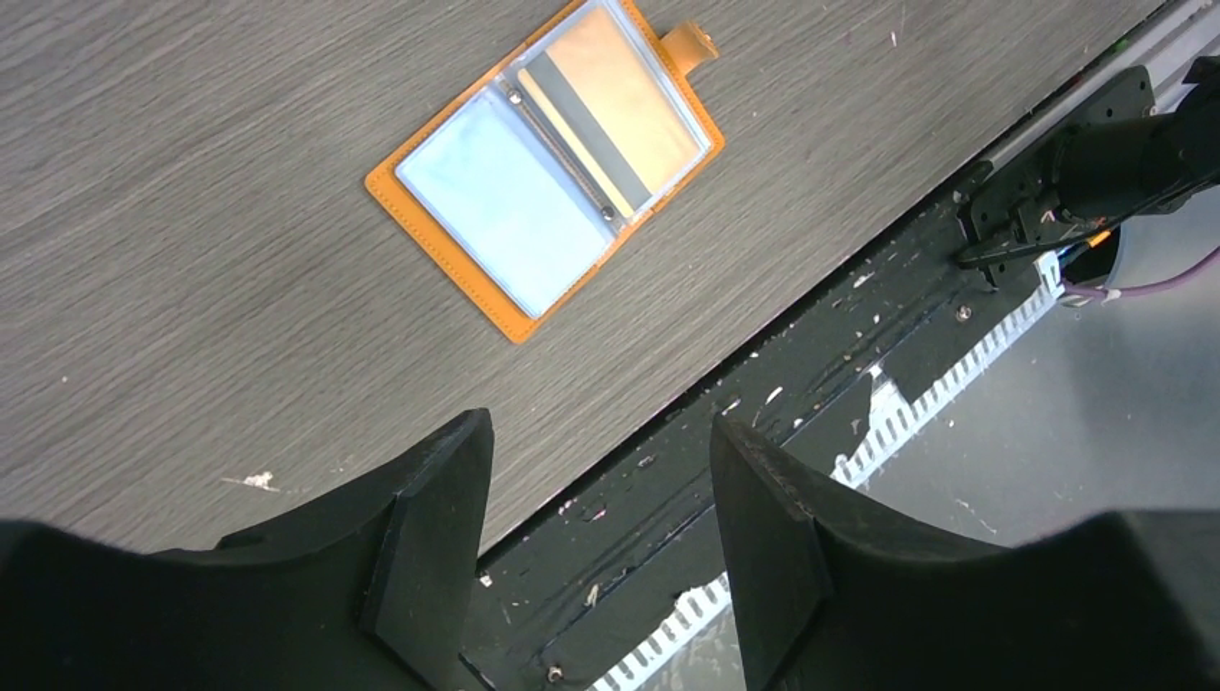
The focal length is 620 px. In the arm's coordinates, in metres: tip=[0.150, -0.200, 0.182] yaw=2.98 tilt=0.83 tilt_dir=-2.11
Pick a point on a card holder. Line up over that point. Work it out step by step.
Card holder: at (531, 176)
Going straight down, the gripper lands at: (471, 348)
Gap right in the image ≈ 0.027 m
Gap up in the image ≈ 0.081 m
Image right, in the arm's axes = (cos(yaw), sin(yaw)) = (cos(2.98), sin(2.98)) = (-0.987, 0.161)
Image up, in the arm's axes = (-sin(yaw), cos(yaw)) = (-0.161, -0.987)
Move = gap right × image right + gap up × image up = 0.027 × (-0.987, 0.161) + 0.081 × (-0.161, -0.987) = (-0.040, -0.076) m
New position = tip + move = (0.150, -0.200) + (-0.040, -0.076) = (0.110, -0.276) m
Distance to move = √((-0.040)² + (-0.076)²) = 0.086 m
Lined up before the move (within 0.02 m)? 0.086 ≥ 0.02, so no
